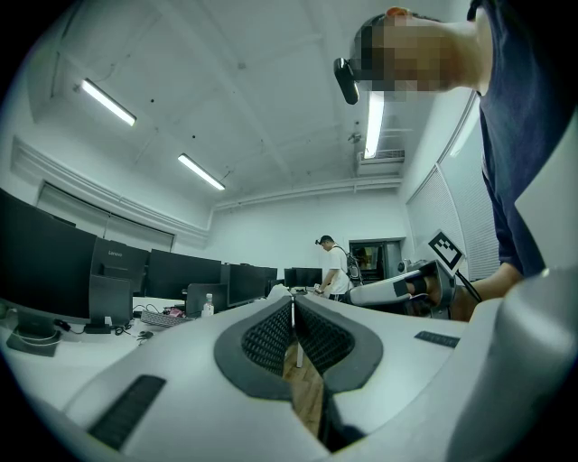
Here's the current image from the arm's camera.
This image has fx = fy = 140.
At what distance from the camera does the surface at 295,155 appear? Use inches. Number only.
104.9
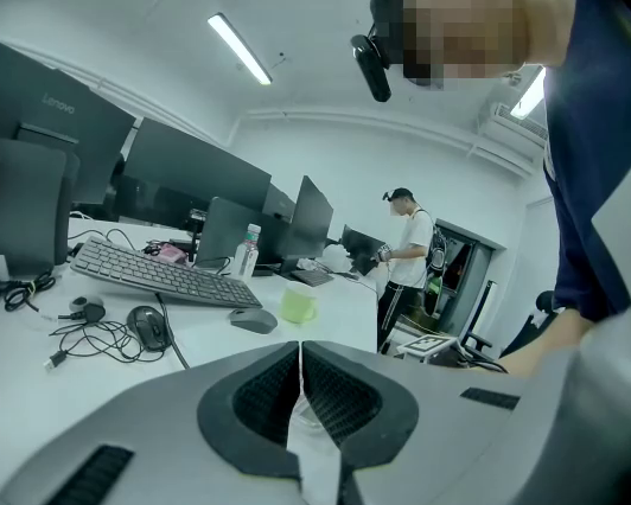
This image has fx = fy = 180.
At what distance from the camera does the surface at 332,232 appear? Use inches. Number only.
100.0
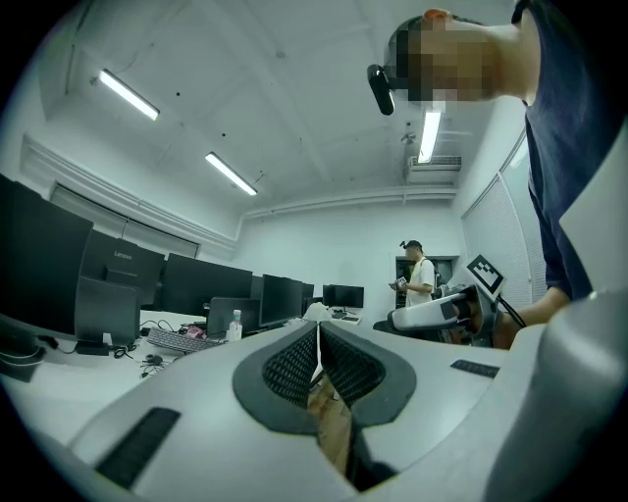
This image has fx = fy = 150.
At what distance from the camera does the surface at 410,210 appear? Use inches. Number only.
96.8
